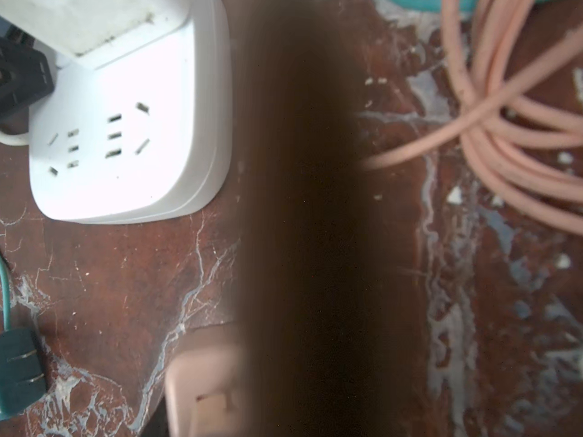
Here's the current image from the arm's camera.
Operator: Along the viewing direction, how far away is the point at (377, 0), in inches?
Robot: 4.5 inches
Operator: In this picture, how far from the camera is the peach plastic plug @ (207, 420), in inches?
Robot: 2.4 inches
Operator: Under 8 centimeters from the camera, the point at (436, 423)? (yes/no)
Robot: no
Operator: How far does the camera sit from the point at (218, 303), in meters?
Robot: 0.122 meters
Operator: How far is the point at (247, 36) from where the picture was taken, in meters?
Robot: 0.128 meters
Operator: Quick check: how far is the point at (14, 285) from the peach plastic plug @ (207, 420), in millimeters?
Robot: 194 millimeters
